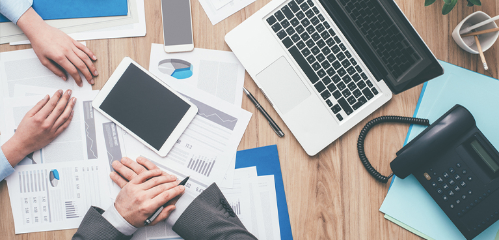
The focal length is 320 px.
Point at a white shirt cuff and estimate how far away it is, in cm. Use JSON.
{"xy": [118, 221], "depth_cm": 67.7}
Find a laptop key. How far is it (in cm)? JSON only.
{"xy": [303, 64], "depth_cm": 69.1}
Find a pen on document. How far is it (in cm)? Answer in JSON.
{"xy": [264, 113], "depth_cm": 72.1}
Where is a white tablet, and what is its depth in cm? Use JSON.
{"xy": [145, 106], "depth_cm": 71.2}
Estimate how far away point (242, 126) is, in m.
0.724
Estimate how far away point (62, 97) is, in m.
0.725
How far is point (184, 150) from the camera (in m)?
0.723
